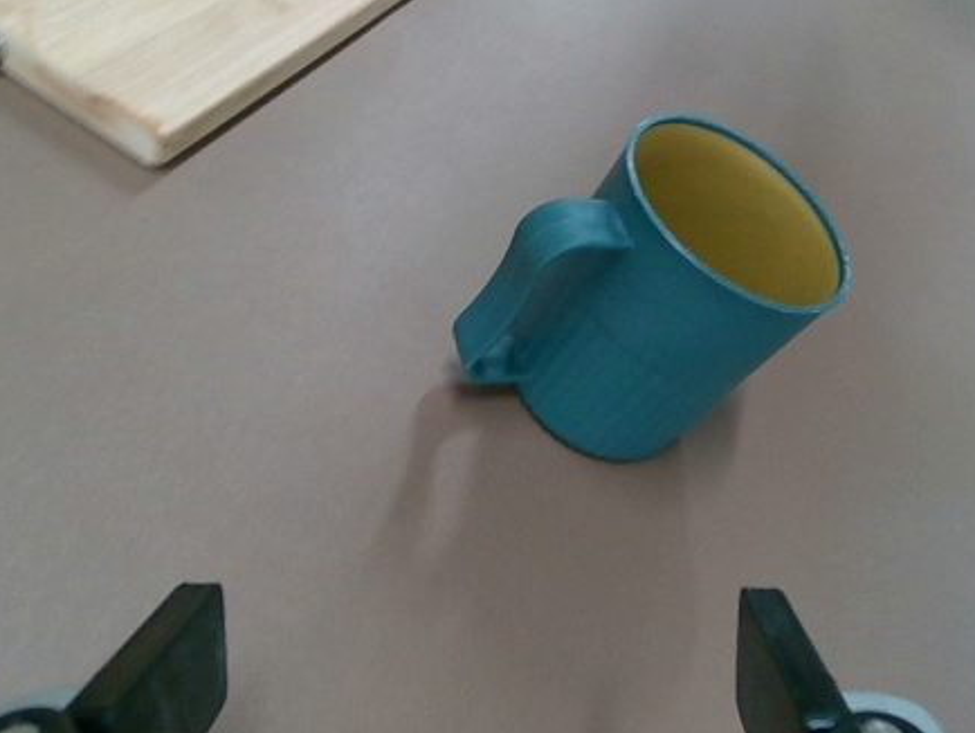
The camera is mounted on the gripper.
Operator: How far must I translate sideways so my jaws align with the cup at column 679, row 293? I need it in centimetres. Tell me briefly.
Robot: That's 4.9 centimetres right.
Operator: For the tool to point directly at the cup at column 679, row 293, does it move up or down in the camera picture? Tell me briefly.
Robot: Up, in the camera frame.
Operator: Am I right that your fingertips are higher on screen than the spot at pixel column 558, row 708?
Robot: Yes.
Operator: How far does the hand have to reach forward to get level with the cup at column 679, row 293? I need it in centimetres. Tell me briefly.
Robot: 8.4 centimetres in the pointing direction.
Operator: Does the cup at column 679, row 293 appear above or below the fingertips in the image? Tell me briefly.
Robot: The cup at column 679, row 293 appears above the fingertips in the image.
